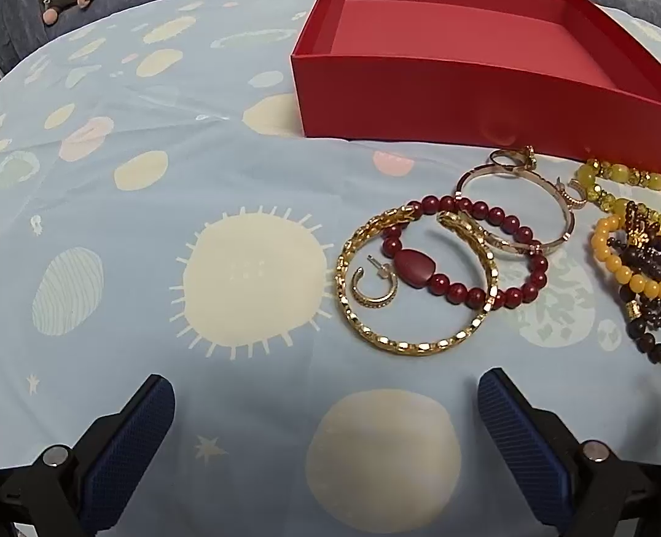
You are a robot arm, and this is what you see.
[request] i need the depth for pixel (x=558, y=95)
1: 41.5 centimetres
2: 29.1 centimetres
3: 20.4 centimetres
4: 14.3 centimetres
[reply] 4
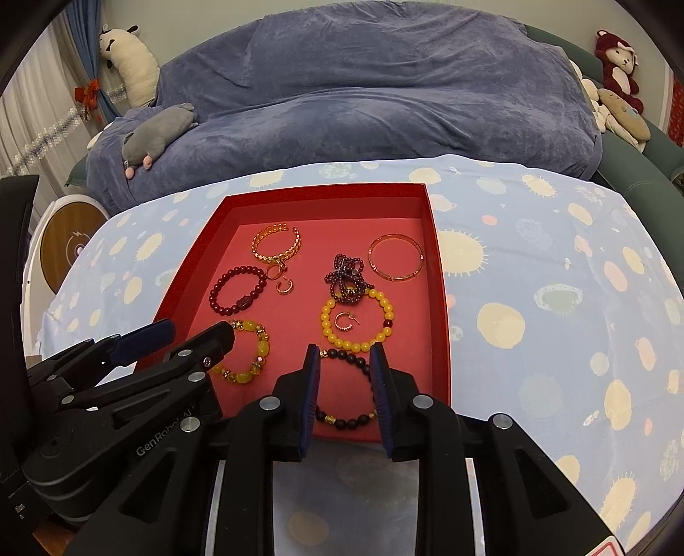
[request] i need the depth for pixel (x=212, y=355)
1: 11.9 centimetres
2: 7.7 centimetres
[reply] 1
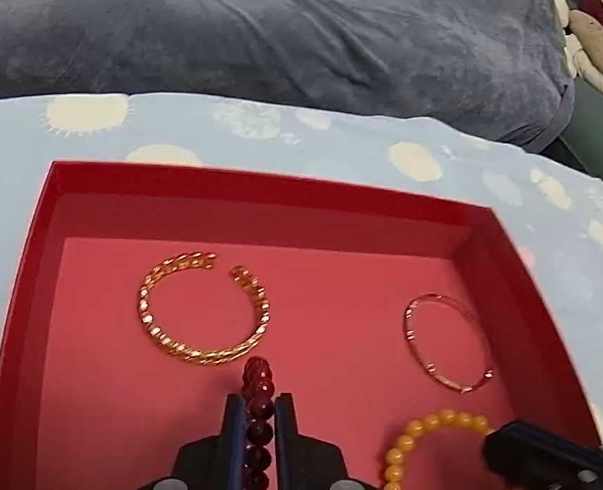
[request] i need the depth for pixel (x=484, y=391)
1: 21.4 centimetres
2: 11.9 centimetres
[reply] 1
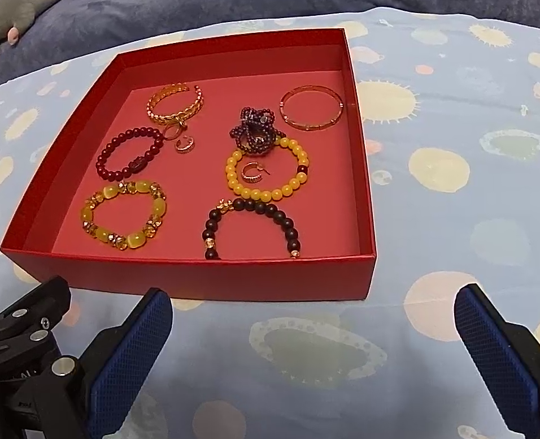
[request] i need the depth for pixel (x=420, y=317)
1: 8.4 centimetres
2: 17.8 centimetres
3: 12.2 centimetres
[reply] 2
